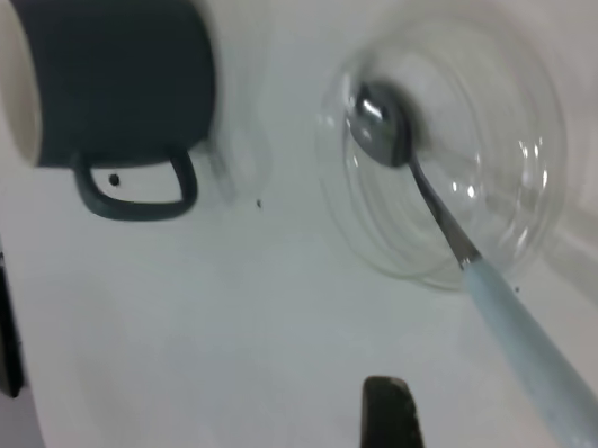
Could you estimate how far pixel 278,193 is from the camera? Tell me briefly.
The distance between the lens and pixel 278,193 is 12.5in.
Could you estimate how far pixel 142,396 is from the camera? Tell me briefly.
The distance between the lens and pixel 142,396 is 21.1in.
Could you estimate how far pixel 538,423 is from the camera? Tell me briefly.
The distance between the lens and pixel 538,423 is 8.7in.
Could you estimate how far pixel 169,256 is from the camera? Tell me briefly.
The distance between the lens and pixel 169,256 is 17.2in.
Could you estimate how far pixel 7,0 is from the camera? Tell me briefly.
The distance between the lens and pixel 7,0 is 11.9in.
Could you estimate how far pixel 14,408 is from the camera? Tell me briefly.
The distance between the lens and pixel 14,408 is 104.8in.
